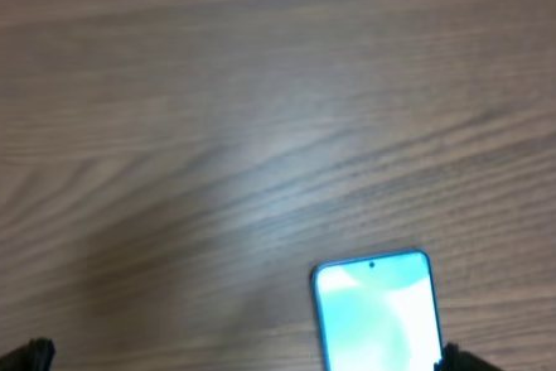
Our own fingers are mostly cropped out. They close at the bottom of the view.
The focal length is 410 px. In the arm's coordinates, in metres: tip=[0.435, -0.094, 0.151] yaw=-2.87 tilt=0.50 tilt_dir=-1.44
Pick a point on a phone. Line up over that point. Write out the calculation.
Phone: at (372, 290)
Where the gripper would land: (226, 287)
Error right in the image ≈ 0.090 m
Error up in the image ≈ 0.000 m
Image right, in the arm's axes = (cos(yaw), sin(yaw)) = (cos(-2.87), sin(-2.87)) = (-0.963, -0.268)
Image up, in the arm's axes = (-sin(yaw), cos(yaw)) = (0.268, -0.963)
Move = error right × image right + error up × image up = 0.090 × (-0.963, -0.268) + 0.000 × (0.268, -0.963) = (-0.087, -0.024) m
Goal = tip + move = (0.435, -0.094) + (-0.087, -0.024) = (0.348, -0.118) m
Distance to move = √((-0.087)² + (-0.024)²) = 0.090 m
Lined up to begin with (within 0.02 m)? 0.090 ≥ 0.02, so no
